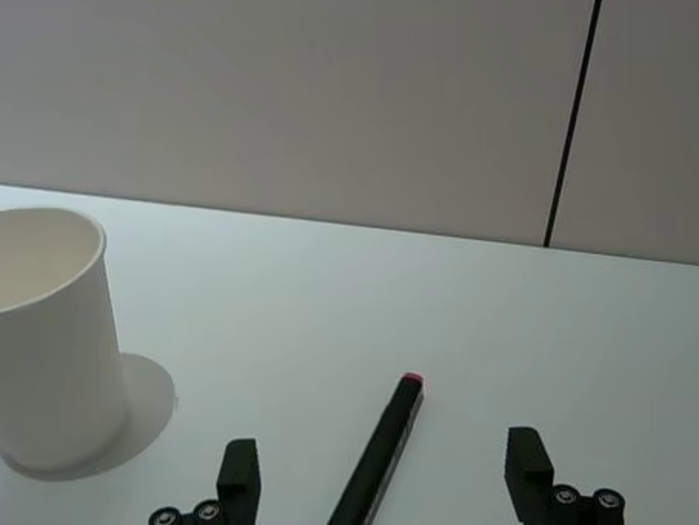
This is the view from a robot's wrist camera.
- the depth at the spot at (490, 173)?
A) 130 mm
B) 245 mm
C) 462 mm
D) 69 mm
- C) 462 mm
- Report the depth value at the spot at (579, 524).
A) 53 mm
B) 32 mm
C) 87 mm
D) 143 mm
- D) 143 mm
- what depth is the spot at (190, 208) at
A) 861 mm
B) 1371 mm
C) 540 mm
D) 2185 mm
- C) 540 mm
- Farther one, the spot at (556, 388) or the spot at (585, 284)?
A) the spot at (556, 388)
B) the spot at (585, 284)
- B) the spot at (585, 284)
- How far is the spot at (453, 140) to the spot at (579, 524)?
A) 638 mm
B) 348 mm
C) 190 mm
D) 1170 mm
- B) 348 mm
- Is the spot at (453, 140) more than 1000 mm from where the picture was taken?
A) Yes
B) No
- B) No
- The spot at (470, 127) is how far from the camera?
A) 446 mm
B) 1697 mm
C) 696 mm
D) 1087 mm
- A) 446 mm
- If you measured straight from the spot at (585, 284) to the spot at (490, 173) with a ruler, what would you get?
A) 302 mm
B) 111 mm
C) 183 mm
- B) 111 mm
